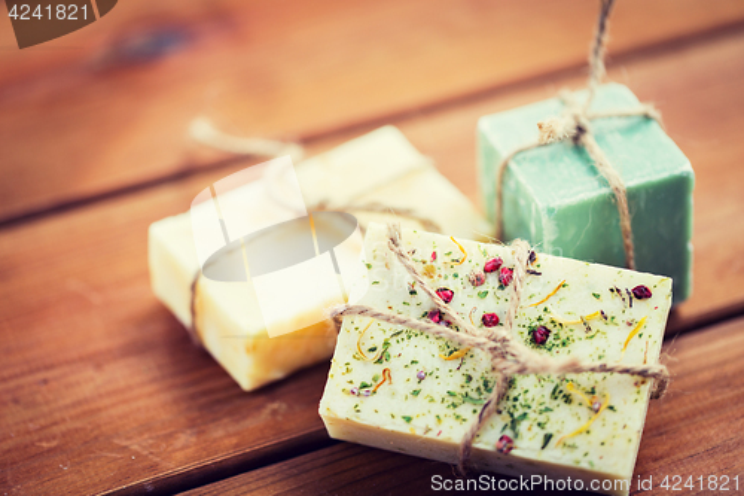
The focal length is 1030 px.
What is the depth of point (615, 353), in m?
0.25
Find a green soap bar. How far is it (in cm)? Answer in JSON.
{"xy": [587, 197], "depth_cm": 26.8}
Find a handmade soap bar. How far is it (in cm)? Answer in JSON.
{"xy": [460, 380], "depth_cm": 25.2}
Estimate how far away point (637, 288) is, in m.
0.25
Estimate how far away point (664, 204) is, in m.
0.27
